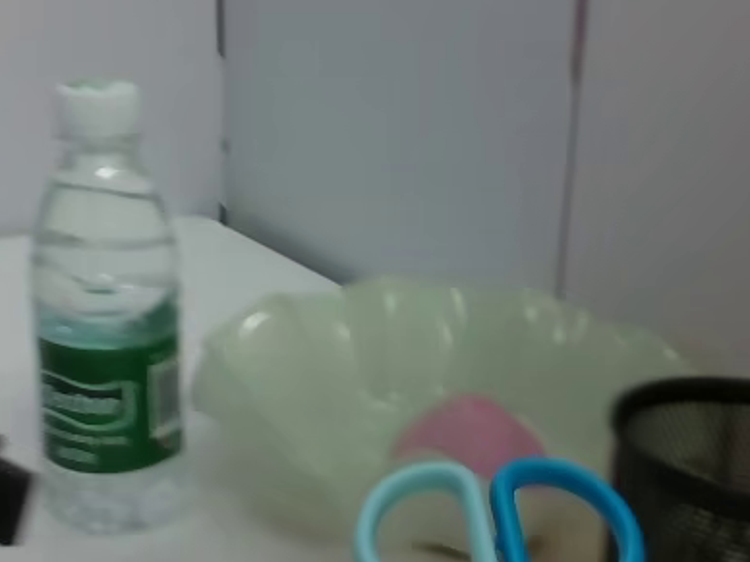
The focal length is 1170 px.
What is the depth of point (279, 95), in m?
0.85
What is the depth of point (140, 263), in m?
0.45
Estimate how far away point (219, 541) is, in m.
0.47
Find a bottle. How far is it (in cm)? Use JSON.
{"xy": [105, 246], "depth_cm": 44.5}
